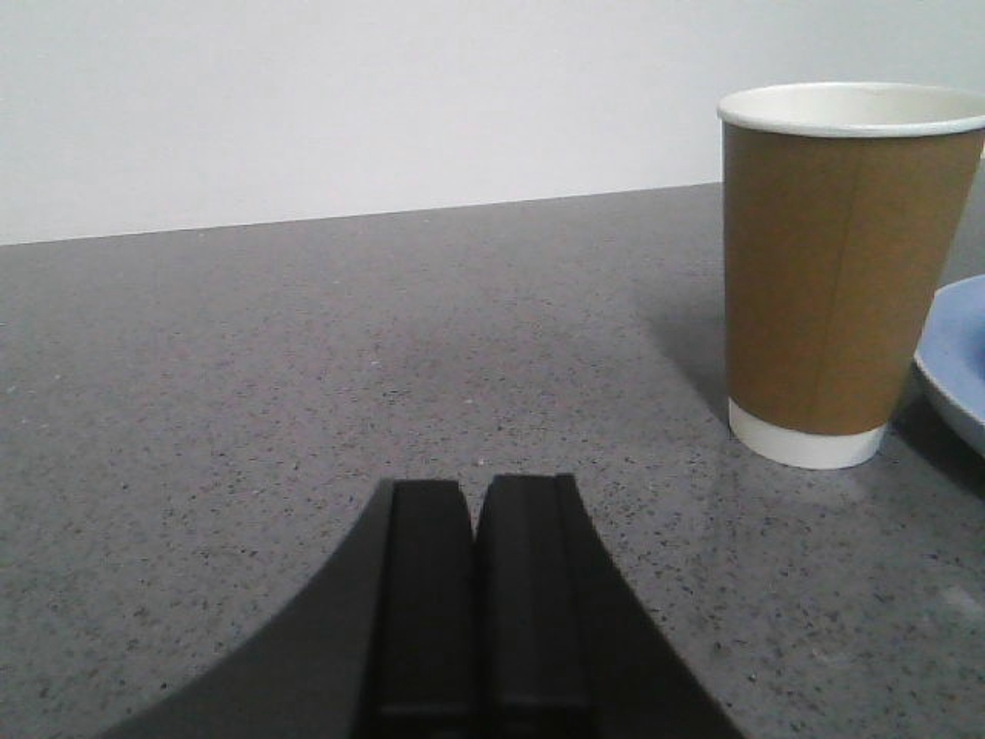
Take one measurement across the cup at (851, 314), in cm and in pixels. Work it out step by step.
Physical span ≈ 14.8 cm
Endpoints: (851, 83), (851, 464)
Apparent span = 464 - 83 = 381 px
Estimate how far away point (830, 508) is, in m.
0.276
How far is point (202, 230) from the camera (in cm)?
63.8
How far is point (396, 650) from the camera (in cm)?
7.8
